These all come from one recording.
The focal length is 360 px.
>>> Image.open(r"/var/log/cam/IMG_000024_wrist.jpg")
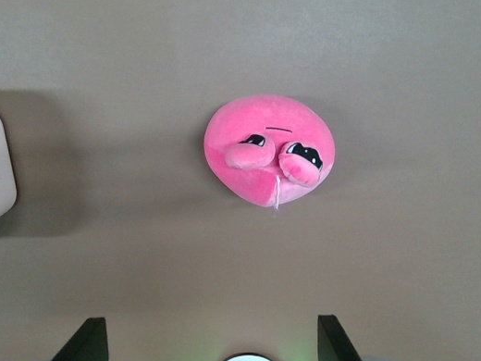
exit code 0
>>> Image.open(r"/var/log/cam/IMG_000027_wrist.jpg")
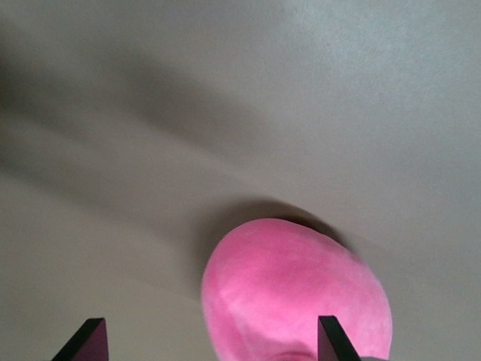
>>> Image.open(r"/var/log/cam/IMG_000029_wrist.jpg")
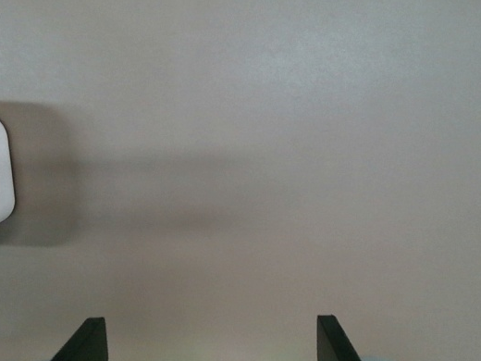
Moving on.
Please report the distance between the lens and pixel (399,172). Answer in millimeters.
approximately 595 mm

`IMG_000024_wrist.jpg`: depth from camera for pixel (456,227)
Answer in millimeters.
approximately 620 mm

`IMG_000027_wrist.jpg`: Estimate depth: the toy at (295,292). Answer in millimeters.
approximately 257 mm

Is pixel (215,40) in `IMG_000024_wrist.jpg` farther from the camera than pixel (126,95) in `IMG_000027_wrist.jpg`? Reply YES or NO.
YES

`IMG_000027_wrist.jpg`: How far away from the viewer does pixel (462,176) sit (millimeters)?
approximately 318 mm

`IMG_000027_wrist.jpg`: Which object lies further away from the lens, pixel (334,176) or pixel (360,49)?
pixel (334,176)

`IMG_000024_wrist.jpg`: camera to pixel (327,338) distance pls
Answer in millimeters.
approximately 131 mm

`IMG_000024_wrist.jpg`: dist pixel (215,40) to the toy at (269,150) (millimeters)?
approximately 230 mm

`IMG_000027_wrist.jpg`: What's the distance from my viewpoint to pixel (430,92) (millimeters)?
approximately 287 mm

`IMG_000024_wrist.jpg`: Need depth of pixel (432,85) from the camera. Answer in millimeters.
approximately 556 mm

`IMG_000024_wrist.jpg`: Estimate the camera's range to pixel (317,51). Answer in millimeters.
approximately 546 mm

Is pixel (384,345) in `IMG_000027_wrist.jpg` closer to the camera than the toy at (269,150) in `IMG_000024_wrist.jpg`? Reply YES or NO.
YES

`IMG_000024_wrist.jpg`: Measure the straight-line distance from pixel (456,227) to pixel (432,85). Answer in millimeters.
approximately 249 mm

